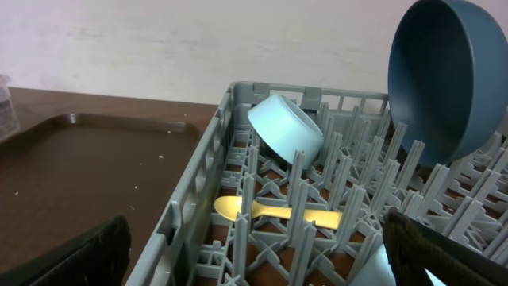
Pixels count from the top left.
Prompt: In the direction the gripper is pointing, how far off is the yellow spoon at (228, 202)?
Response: about 17.1 cm

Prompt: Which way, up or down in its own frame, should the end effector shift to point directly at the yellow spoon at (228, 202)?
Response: down

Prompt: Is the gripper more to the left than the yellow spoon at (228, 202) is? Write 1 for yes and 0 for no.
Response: 0

